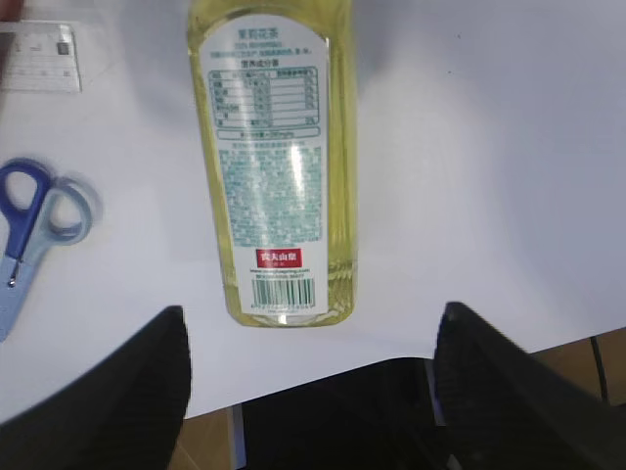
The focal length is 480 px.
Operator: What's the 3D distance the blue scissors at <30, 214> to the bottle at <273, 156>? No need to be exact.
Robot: 159 mm
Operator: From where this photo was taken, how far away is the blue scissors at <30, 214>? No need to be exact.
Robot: 256 mm
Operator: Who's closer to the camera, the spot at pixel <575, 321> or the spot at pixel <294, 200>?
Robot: the spot at pixel <294, 200>
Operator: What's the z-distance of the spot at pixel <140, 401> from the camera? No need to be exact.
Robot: 88 mm
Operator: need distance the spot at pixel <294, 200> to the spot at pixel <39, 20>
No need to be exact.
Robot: 149 mm
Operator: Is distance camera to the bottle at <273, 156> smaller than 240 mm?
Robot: yes
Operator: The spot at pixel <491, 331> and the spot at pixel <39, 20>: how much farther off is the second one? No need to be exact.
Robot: 119 mm
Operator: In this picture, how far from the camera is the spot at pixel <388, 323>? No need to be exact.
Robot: 282 mm
